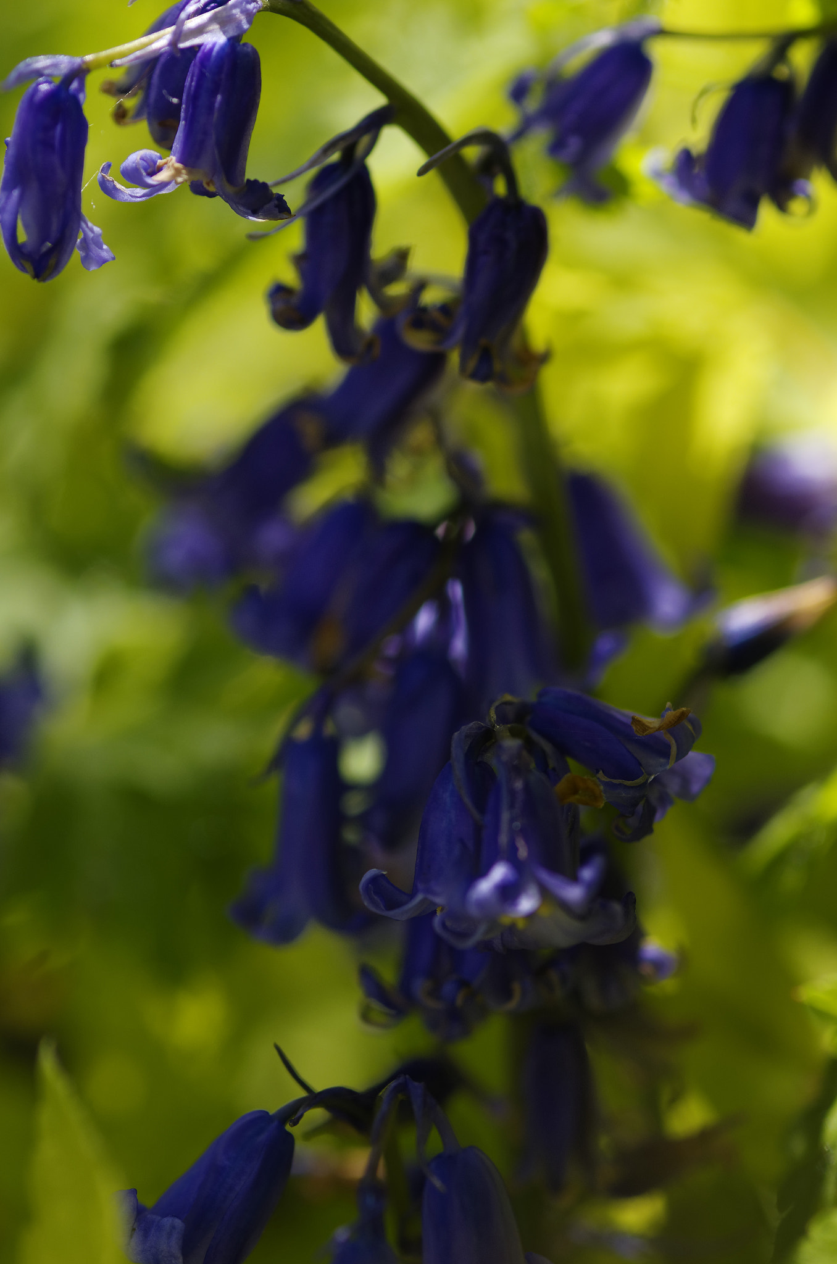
Q1. Check whether the drooping flower bell seen at (507,847) measures more than 4cm from side to side. Yes or no?
A1. No

Q2. The blue bell-shaped flower seen at (306,848): how long? (in centimetres) Reply in plain English.
A2. Estimated 2.2cm.

Q3. Compute the depth of the drooping flower bell seen at (507,847) in camera coordinates. (in centimetres) Reply in plain English.
A3. I'd estimate 13.1cm.

